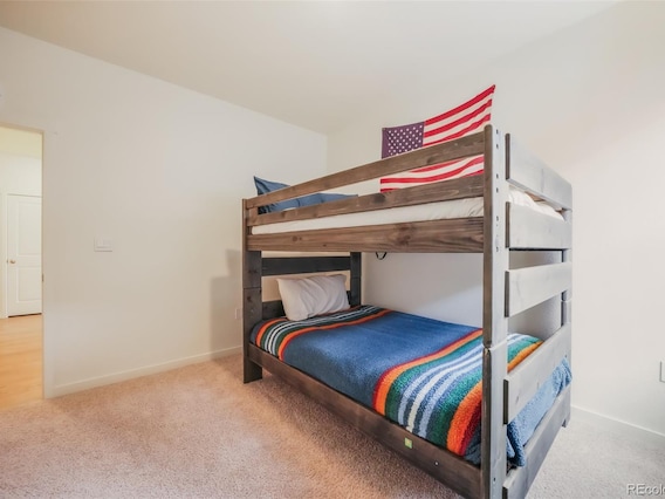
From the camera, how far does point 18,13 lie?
1673 millimetres

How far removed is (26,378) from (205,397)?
1.55m

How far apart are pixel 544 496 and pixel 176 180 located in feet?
9.80

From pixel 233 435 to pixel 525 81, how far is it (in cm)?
284

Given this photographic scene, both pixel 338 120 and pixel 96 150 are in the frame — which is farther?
pixel 338 120

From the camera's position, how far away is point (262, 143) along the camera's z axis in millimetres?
2970

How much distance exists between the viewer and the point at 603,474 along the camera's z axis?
1339mm

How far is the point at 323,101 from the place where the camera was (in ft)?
8.97

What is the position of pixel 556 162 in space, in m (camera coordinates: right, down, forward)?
(1.40, -0.55, 1.85)

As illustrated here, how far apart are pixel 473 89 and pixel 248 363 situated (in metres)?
2.68

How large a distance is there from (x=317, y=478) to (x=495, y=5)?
2589 millimetres

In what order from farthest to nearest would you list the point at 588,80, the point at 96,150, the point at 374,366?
the point at 96,150 → the point at 588,80 → the point at 374,366

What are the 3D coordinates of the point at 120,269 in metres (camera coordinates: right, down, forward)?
(-1.63, 0.16, 2.22)

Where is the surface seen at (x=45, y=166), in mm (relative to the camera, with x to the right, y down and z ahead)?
(-1936, -556, 1933)

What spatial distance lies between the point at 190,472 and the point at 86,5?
2520 mm

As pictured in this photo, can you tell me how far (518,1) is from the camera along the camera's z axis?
1619 mm

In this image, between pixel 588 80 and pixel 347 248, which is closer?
pixel 347 248

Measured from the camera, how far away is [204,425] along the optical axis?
1667mm

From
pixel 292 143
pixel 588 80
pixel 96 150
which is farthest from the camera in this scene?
pixel 292 143

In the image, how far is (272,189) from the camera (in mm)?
2271

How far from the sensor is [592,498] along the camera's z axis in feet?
3.96

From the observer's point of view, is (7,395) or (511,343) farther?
(7,395)

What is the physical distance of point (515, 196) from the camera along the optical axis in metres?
1.09
